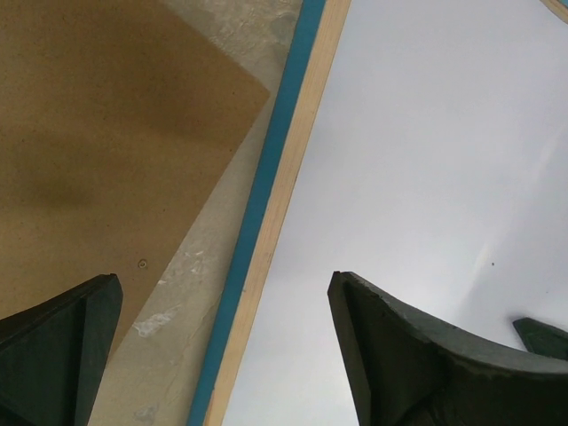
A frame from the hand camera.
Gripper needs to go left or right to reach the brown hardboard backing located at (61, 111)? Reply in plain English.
Looks like left.
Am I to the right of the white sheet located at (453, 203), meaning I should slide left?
no
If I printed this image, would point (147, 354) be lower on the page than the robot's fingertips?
Yes.
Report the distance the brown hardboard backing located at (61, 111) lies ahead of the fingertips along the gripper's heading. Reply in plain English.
Approx. 0.061 m.
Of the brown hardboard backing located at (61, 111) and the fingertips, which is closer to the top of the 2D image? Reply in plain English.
The brown hardboard backing located at (61, 111) is closer to the top edge than the fingertips.
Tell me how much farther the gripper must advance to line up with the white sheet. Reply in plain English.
About 0.138 m, forward only.
